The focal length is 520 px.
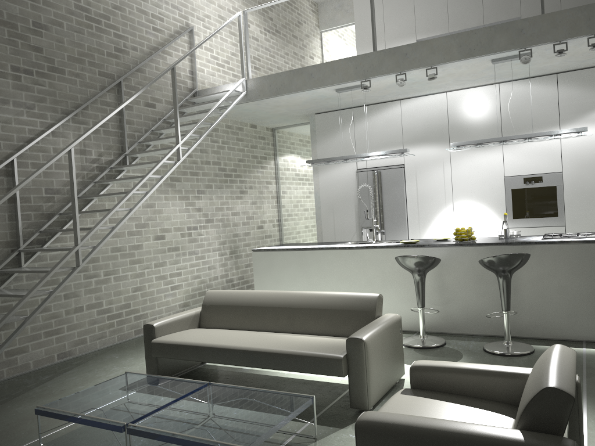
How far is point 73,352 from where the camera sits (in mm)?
5604

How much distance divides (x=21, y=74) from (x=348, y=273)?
410 centimetres

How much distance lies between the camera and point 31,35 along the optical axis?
5341 millimetres

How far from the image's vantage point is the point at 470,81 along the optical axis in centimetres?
678

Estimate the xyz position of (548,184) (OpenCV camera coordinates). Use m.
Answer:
(3.27, -0.50, 6.72)

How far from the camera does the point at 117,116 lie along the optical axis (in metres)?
6.29

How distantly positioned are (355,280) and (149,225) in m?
2.75

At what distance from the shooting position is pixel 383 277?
19.3ft

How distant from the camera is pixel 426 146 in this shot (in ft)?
24.5

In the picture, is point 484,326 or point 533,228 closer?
point 484,326

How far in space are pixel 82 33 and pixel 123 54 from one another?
606 millimetres

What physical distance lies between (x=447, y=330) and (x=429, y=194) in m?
2.50

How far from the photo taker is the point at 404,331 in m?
5.80

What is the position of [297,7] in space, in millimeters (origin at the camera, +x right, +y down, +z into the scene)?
(-6, -4413, 10535)

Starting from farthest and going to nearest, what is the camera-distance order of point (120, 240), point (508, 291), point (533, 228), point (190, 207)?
point (190, 207)
point (533, 228)
point (120, 240)
point (508, 291)

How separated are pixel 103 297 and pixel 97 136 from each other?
1870mm

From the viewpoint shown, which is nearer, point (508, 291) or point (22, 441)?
point (22, 441)

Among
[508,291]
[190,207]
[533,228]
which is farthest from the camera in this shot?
[190,207]

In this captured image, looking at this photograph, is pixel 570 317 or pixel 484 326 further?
pixel 484 326

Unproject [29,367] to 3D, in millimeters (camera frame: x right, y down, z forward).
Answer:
(-2679, 1452, 5159)

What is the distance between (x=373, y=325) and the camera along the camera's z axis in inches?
151

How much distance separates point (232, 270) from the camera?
26.9ft

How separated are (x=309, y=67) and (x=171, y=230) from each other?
285cm
